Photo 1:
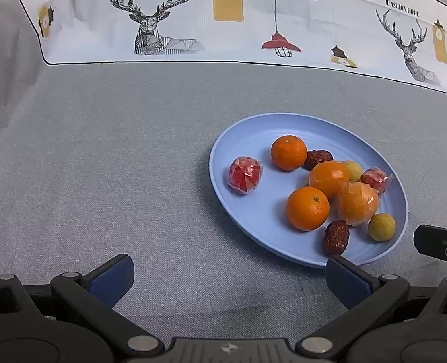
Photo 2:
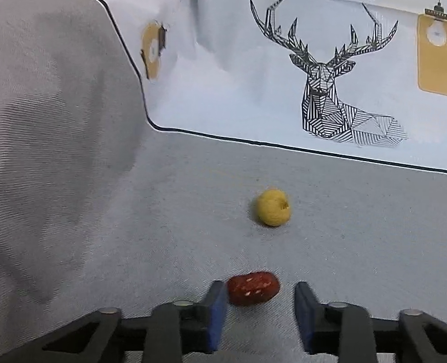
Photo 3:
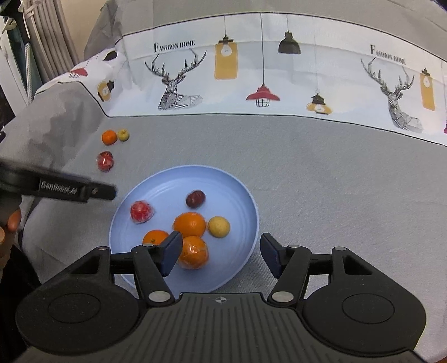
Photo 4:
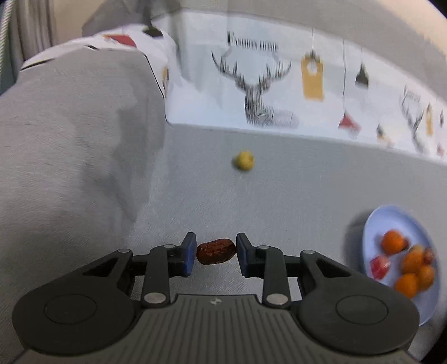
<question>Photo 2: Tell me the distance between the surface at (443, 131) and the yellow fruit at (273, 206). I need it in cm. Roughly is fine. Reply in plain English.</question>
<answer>About 27 centimeters.</answer>
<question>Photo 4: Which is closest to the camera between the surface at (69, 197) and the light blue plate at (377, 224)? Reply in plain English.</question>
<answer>The surface at (69, 197) is in front.</answer>
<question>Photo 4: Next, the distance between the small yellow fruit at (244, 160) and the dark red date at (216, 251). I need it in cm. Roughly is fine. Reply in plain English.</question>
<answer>Best guess: 18 centimeters.</answer>
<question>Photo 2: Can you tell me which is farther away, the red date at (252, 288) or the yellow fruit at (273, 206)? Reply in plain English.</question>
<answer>The more distant is the yellow fruit.</answer>
